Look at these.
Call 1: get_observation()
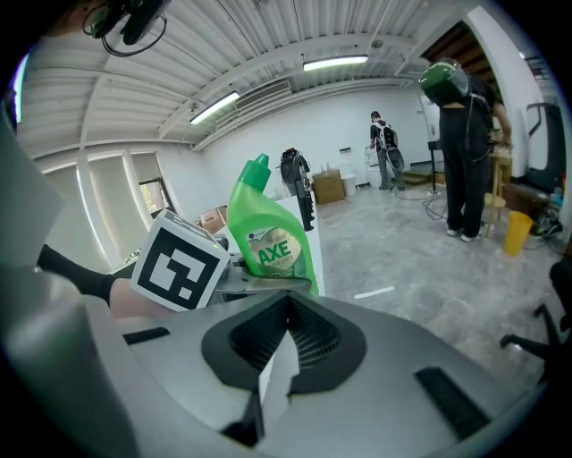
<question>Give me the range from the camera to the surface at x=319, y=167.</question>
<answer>~10.3 feet.</answer>
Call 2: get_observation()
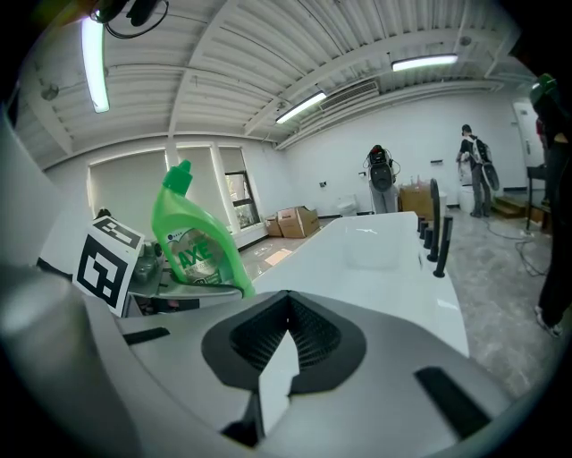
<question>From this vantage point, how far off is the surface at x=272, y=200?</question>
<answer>~11.9 feet.</answer>
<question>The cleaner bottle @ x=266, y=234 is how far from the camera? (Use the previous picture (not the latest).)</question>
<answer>~0.5 feet.</answer>
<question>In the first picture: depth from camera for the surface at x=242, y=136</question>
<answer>~10.2 feet.</answer>
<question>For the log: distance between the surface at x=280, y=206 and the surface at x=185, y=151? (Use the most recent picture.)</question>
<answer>~8.8 feet.</answer>
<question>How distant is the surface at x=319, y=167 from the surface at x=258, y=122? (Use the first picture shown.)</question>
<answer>~6.4 feet.</answer>
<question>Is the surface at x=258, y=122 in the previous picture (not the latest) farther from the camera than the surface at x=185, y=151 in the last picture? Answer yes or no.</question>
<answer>Yes.</answer>
